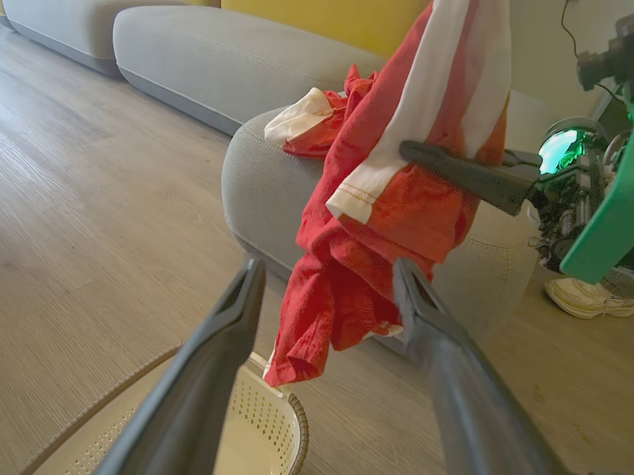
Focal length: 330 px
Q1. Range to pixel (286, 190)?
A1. 551 mm

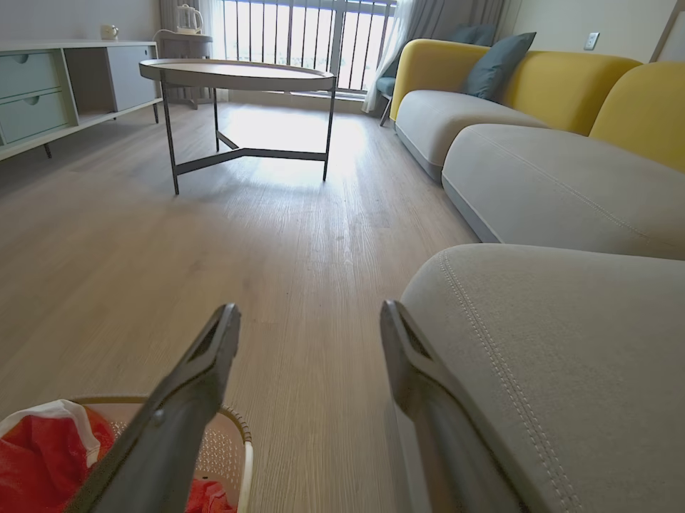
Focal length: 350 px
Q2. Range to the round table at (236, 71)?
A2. 1280 mm

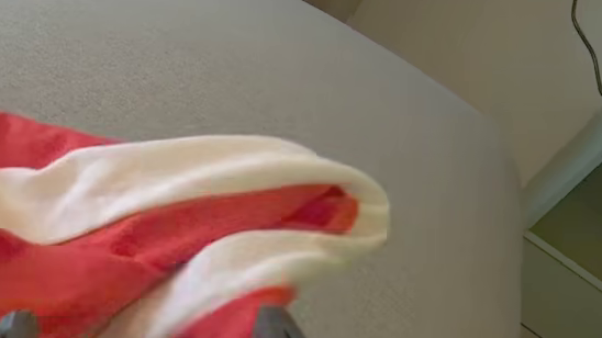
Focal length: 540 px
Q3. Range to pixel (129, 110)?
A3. 307 mm

